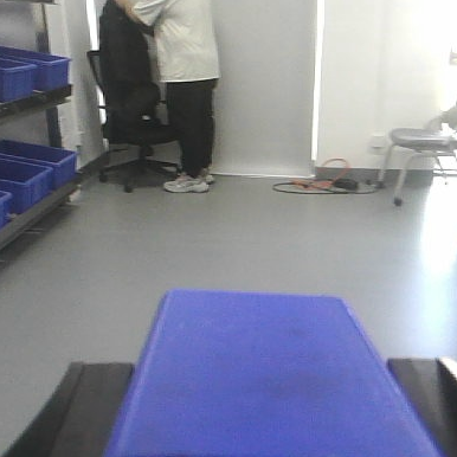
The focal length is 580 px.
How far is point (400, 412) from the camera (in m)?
0.08
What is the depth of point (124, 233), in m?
3.20
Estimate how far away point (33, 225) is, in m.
3.30
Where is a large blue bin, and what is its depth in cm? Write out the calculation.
Pixel: (266, 429)
Endpoints: (117, 417), (416, 417)
Size in pixels = 416 - 117 = 299 px
True size ≈ 4.0 cm
Depth = focal length * true size / size in pixels = 580 * 4.0 / 299 = 7.8 cm
